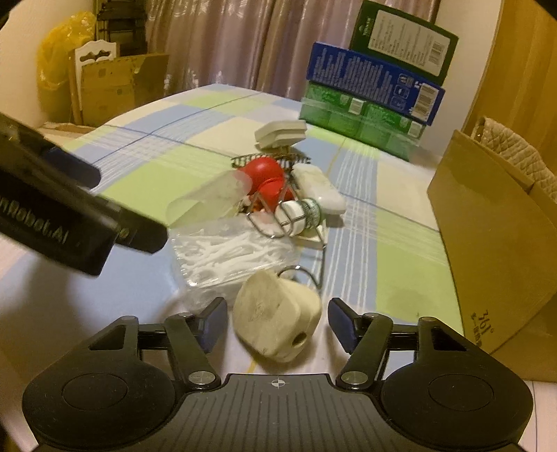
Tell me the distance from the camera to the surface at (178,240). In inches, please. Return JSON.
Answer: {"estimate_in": 6.8}
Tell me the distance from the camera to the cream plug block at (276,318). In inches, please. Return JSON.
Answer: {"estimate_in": 4.6}
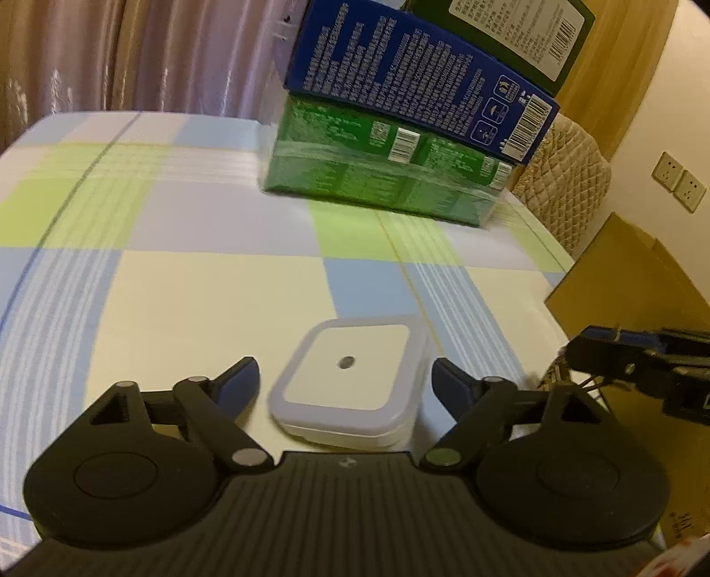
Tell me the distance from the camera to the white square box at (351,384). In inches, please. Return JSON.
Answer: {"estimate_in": 5.1}
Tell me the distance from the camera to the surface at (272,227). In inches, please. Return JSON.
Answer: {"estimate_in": 10.0}
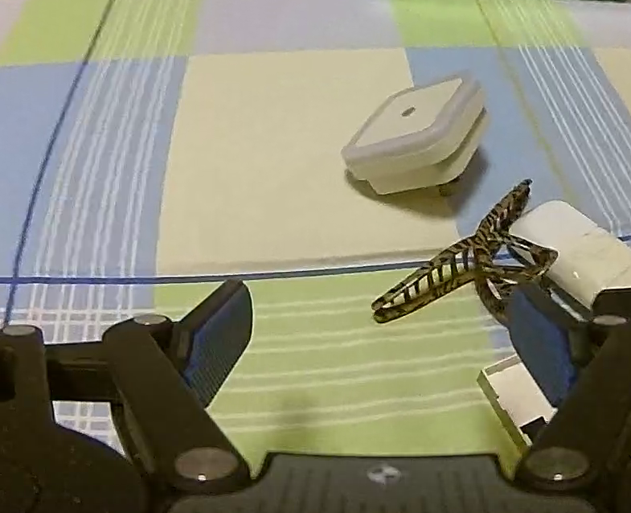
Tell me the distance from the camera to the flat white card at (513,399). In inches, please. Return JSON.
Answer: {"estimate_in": 9.0}
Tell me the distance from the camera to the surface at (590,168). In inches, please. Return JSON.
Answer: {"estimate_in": 12.6}
